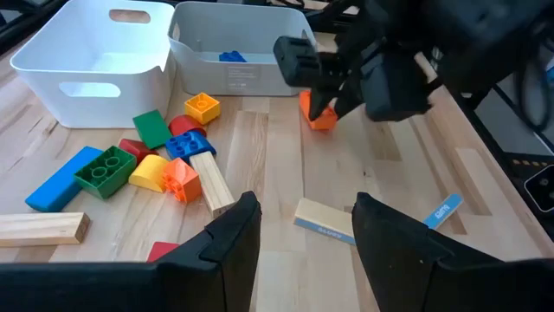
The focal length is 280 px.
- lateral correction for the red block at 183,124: left
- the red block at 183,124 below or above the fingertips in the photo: above
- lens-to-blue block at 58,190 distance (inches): 10
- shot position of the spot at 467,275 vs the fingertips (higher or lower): lower
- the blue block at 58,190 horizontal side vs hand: left
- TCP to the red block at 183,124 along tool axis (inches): 9
